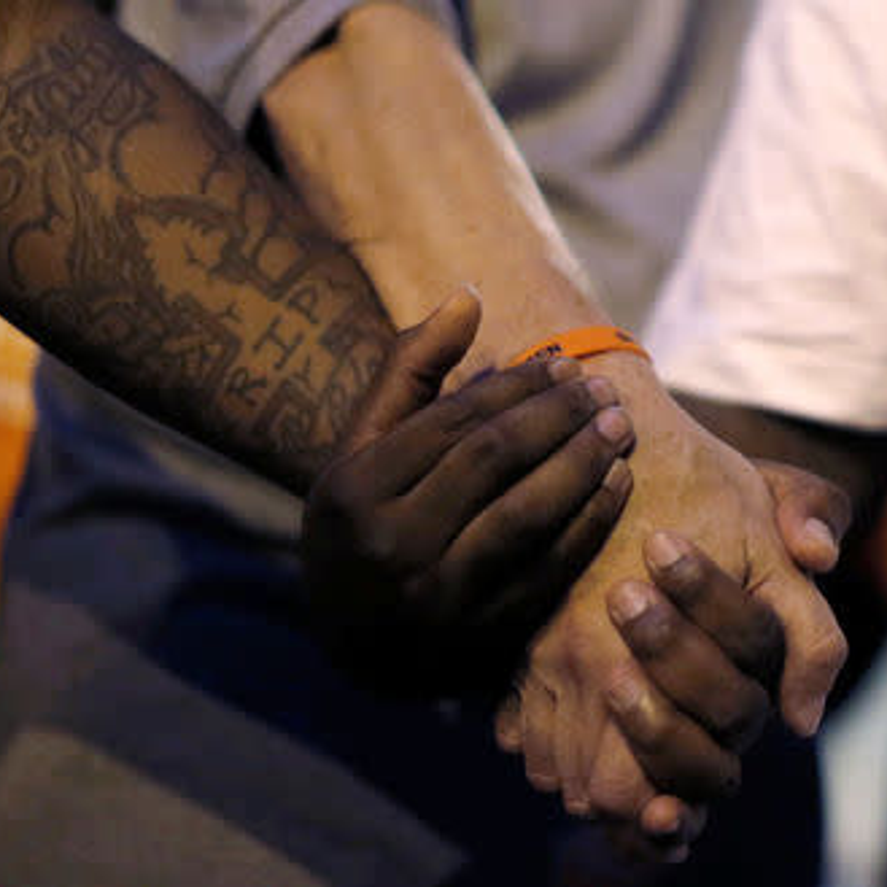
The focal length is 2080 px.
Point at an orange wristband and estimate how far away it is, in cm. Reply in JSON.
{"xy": [580, 346], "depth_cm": 87.0}
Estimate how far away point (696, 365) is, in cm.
100.2
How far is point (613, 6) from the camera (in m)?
1.080
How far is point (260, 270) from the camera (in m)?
0.879
